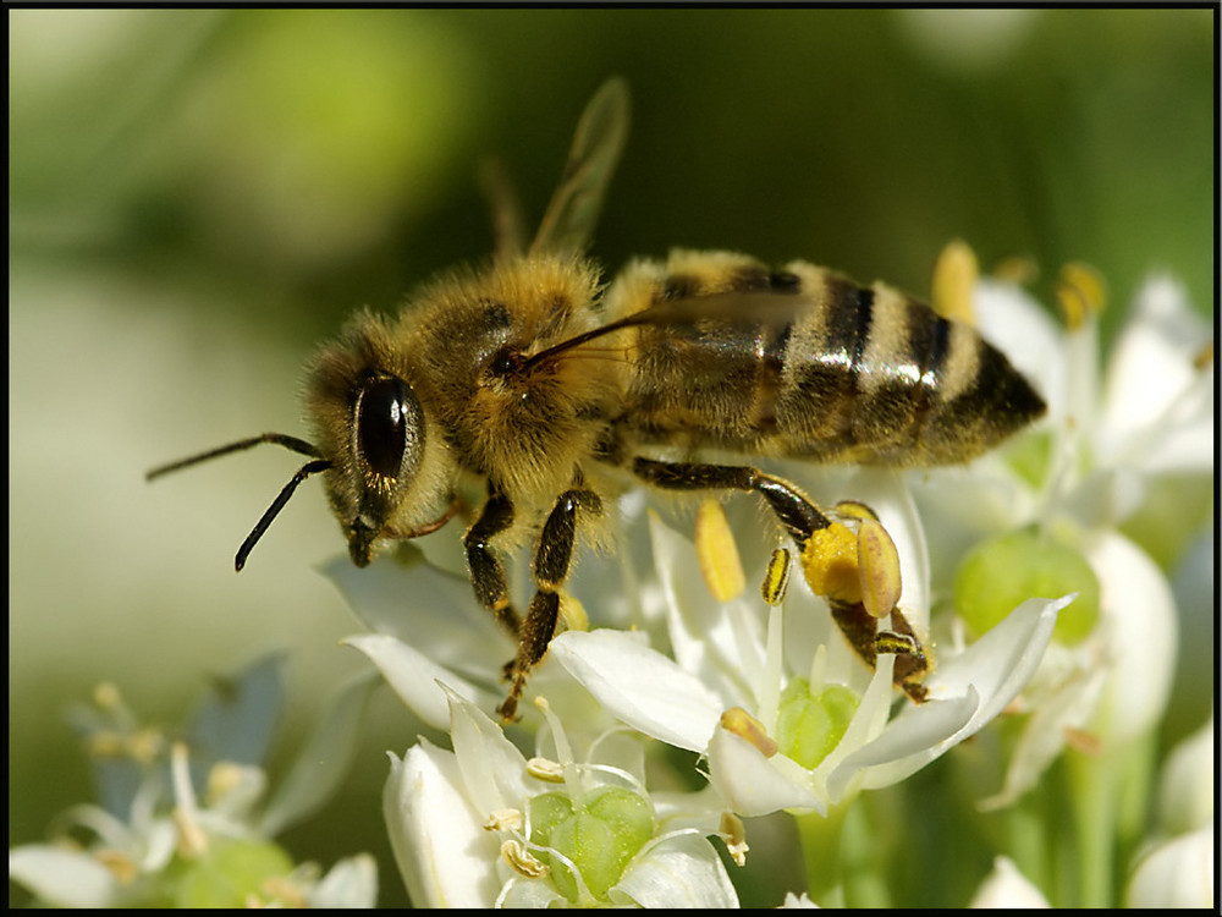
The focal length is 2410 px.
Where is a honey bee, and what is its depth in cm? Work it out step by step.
Position in the image: (625, 396)
Edge pixels: (148, 476), (1009, 366)
Span in pixels = sqrt((1009 - 148)^2 + (476 - 366)^2) = 868 px
Real span ≈ 1.5 cm
Depth = focal length * real span / span in pixels = 2410 * 1.5 / 868 = 4.2 cm
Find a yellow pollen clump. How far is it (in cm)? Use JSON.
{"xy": [832, 564], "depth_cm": 3.8}
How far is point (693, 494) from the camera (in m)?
0.041
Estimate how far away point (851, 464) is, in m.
0.041
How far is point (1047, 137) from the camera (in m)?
0.059
